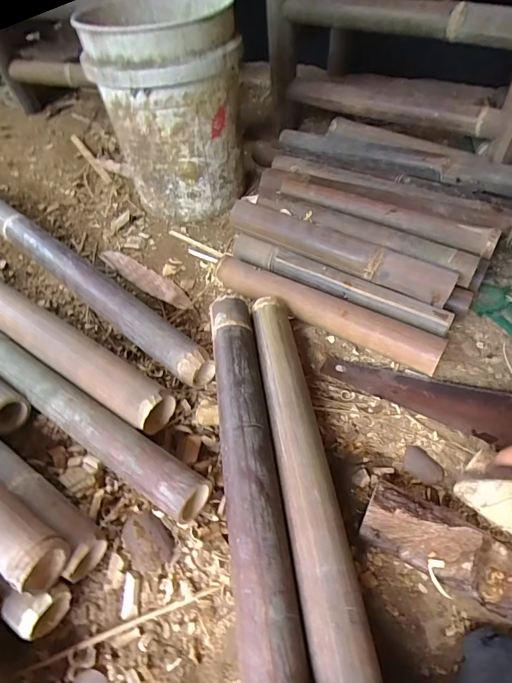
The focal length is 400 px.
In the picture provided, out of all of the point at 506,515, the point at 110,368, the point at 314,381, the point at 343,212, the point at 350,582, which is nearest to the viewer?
the point at 350,582

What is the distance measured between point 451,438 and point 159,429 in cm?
41.1

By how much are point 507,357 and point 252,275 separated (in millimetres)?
444

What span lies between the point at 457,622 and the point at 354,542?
12.7cm

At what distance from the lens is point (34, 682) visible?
40.2 cm

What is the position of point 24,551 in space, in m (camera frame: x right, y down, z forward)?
(-0.218, 0.198, 0.382)

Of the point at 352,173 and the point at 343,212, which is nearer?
the point at 343,212

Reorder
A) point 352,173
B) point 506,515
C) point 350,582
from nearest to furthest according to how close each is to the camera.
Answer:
point 350,582 < point 506,515 < point 352,173

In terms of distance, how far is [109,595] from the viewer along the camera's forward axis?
1.481 feet

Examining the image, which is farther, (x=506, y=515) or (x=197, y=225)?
(x=197, y=225)

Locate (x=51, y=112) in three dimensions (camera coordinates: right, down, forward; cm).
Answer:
(-67.6, -75.5, 134.0)

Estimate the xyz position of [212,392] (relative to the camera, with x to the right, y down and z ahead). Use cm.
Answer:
(-6.7, 7.8, 61.9)

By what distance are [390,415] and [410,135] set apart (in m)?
0.73

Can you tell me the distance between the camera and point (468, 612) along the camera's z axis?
431 mm

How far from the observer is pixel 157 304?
2.456ft

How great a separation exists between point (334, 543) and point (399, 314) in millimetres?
381

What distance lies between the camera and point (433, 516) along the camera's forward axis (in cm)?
44.1

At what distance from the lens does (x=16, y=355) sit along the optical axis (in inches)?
24.20

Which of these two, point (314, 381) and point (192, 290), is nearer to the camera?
point (314, 381)

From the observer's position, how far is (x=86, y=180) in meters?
1.07

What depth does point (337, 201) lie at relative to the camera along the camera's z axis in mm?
761

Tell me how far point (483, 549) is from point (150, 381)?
44.4 cm

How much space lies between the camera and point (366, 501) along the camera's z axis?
51.0 cm
